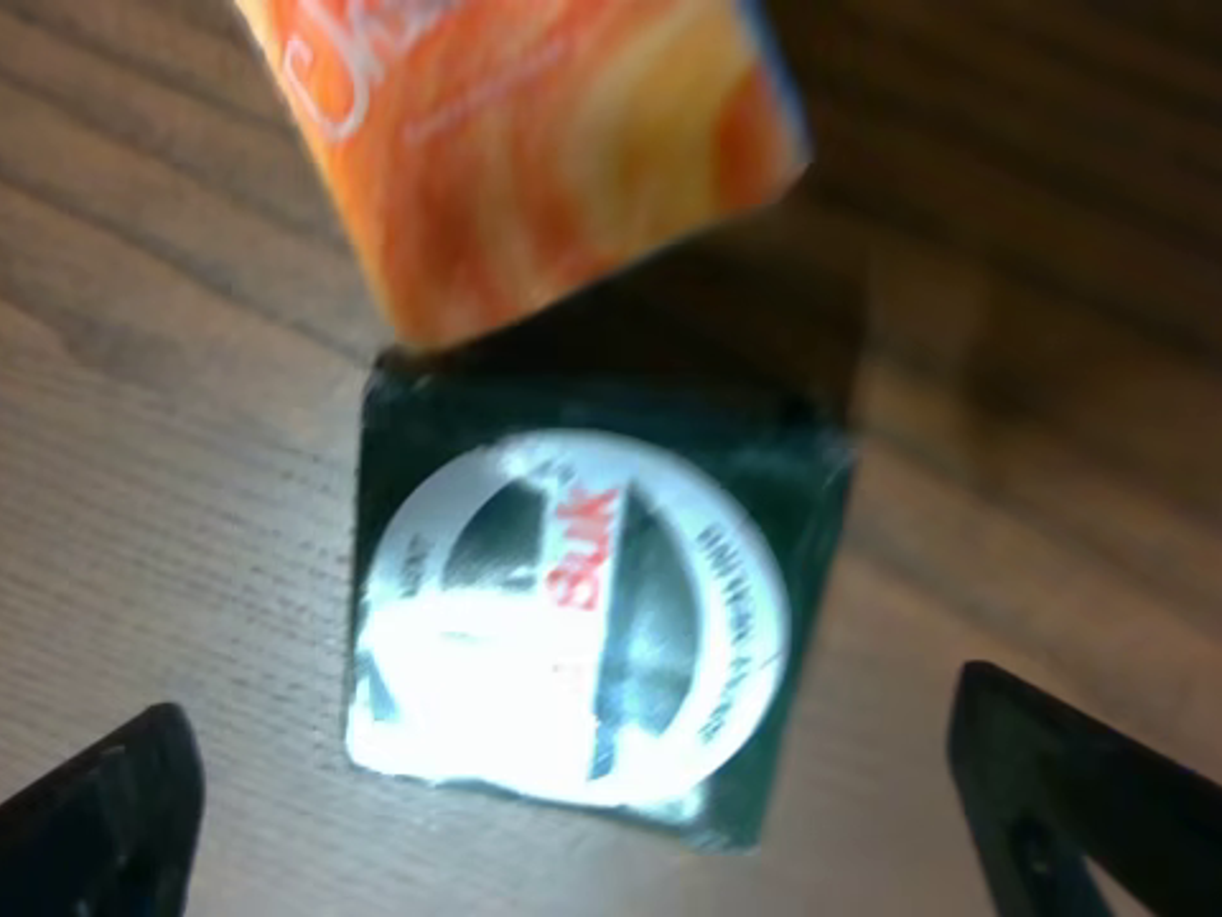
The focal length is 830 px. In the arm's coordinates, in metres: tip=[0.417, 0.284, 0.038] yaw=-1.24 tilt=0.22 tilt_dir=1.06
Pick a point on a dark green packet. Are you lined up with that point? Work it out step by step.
Dark green packet: pixel (599, 531)
Spot straight below the gripper: (571, 671)
Error right in the picture ~ 0.003 m
Error up in the picture ~ 0.021 m
Picture right, in the arm's axes = (cos(yaw), sin(yaw)) = (cos(-1.24), sin(-1.24)) = (0.325, -0.946)
Picture up, in the arm's axes = (-sin(yaw), cos(yaw)) = (0.946, 0.325)
Move = error right * picture right + error up * picture up = 0.003 * (0.325, -0.946) + 0.021 * (0.946, 0.325) = (0.021, 0.004) m
Target = tip + move = (0.417, 0.284) + (0.021, 0.004) = (0.438, 0.288) m
Distance to move = sqrt(0.021**2 + 0.004**2) = 0.021 m
Lined up (within 0.02 m)? 0.021 >= 0.02, so no
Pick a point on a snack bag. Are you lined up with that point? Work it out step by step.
Snack bag: pixel (543, 131)
Spot straight below the gripper: (571, 671)
Error right in the picture ~ -0.003 m
Error up in the picture ~ 0.069 m
Picture right, in the arm's axes = (cos(yaw), sin(yaw)) = (cos(-1.24), sin(-1.24)) = (0.325, -0.946)
Picture up, in the arm's axes = (-sin(yaw), cos(yaw)) = (0.946, 0.325)
Move = error right * picture right + error up * picture up = -0.003 * (0.325, -0.946) + 0.069 * (0.946, 0.325) = (0.064, 0.025) m
Target = tip + move = (0.417, 0.284) + (0.064, 0.025) = (0.481, 0.309) m
Distance to move = sqrt(0.064**2 + 0.025**2) = 0.069 m
Lined up (within 0.02 m)? 0.069 >= 0.02, so no
